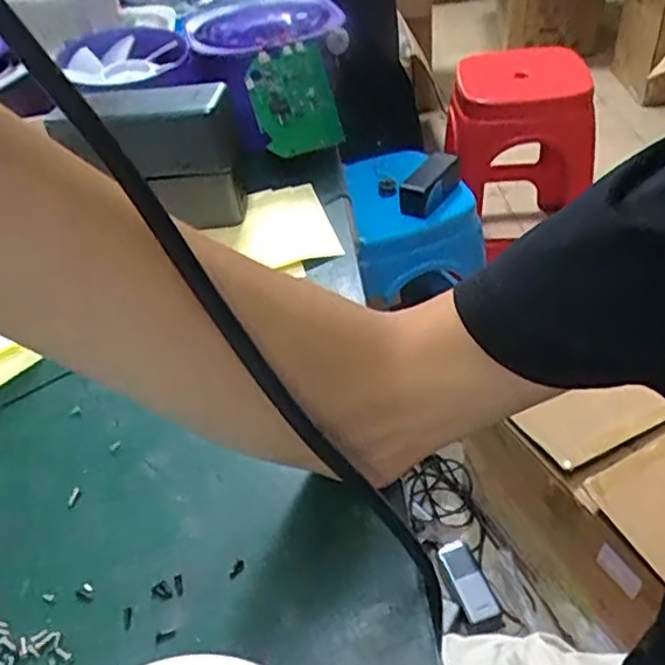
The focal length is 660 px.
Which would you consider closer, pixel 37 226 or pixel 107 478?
pixel 37 226

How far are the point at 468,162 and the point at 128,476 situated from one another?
1.18m

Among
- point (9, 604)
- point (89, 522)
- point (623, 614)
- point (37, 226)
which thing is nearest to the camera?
point (37, 226)

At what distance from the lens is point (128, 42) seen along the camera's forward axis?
0.59 metres

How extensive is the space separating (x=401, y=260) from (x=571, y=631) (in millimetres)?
613

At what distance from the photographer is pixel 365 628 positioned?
282 millimetres

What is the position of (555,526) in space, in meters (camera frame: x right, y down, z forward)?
(0.298, 0.259, 0.880)

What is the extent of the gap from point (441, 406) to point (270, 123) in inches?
14.23

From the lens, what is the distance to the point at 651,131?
89.01 inches

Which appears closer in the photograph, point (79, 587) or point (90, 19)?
point (79, 587)

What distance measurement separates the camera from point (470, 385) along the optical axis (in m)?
0.28

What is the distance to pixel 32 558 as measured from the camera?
1.056 feet

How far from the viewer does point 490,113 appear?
139.0 centimetres

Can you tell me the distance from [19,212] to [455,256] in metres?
1.03

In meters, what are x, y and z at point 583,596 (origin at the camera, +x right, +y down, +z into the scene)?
(0.340, 0.358, 0.892)

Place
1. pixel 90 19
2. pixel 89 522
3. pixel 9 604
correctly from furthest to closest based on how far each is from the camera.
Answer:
pixel 90 19, pixel 89 522, pixel 9 604

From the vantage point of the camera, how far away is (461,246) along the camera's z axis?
3.774 ft

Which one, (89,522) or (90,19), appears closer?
(89,522)

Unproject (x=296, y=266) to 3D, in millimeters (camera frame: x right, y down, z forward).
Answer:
(-26, -48, 477)

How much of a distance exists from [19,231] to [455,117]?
4.889 ft

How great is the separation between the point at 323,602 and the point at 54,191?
8.22 inches

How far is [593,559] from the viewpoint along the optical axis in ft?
2.74

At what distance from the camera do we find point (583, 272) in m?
0.25
